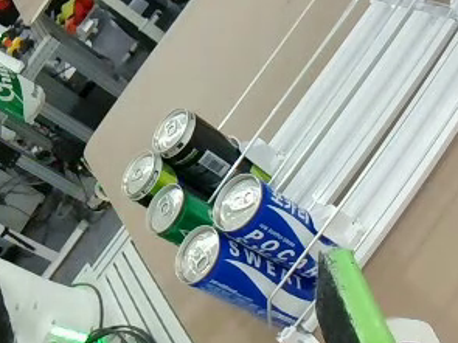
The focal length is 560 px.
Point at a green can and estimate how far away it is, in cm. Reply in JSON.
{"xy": [174, 213], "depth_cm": 51.1}
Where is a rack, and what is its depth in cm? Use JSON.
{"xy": [353, 151], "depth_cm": 57.4}
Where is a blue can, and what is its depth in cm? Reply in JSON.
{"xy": [253, 216], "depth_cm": 43.3}
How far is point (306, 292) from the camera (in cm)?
48.2
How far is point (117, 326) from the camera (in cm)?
93.0
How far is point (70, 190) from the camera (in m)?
2.893
